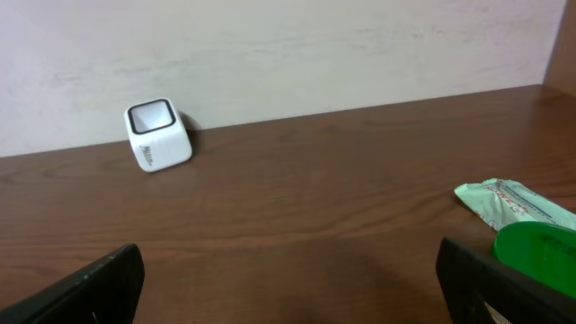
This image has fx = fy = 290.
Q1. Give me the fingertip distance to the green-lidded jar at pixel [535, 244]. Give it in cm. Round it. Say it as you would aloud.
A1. nineteen centimetres

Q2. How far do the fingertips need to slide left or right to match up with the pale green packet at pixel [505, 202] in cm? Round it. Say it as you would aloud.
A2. right by twenty-two centimetres

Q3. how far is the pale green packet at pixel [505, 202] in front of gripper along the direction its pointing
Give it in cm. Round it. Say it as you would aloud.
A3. eighteen centimetres

